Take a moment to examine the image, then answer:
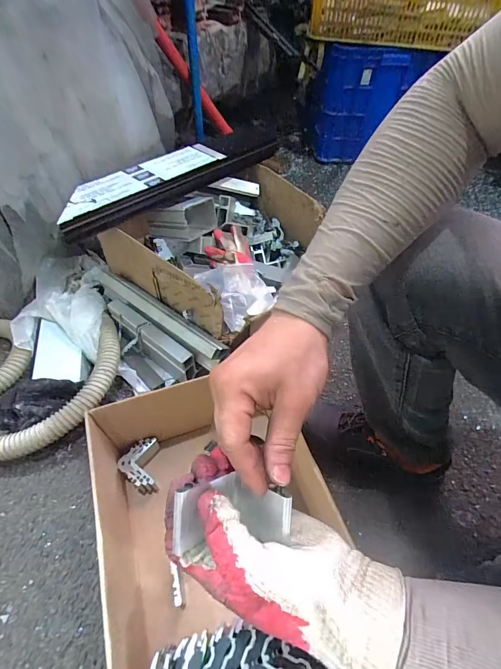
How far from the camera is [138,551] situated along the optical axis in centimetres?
57.9

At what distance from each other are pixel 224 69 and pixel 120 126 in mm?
599

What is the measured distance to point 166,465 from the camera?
653 millimetres

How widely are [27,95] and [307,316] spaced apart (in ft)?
2.298

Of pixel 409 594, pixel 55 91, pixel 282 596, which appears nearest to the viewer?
pixel 282 596

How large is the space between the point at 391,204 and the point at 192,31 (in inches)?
42.34

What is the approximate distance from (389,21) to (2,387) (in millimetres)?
1559

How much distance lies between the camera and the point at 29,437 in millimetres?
630

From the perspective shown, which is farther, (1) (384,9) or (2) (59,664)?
(1) (384,9)

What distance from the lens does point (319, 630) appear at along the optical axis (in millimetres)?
207

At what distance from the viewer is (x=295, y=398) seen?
249 millimetres

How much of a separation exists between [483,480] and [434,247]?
1.887 ft

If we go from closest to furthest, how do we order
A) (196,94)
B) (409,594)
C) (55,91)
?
(409,594) < (55,91) < (196,94)

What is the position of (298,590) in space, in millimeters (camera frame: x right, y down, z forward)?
(29, 157, 212)

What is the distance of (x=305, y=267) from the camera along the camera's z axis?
0.278 meters

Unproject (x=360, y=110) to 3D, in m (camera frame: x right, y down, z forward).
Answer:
(0.436, -0.887, 1.365)

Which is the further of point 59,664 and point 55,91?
point 55,91

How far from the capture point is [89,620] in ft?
1.688

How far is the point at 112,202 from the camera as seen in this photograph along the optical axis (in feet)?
2.272

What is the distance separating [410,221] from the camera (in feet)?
0.901

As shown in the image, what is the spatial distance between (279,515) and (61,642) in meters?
0.492

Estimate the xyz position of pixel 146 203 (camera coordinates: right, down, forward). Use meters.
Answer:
(-0.229, -0.286, 0.756)

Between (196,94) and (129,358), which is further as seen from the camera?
(196,94)
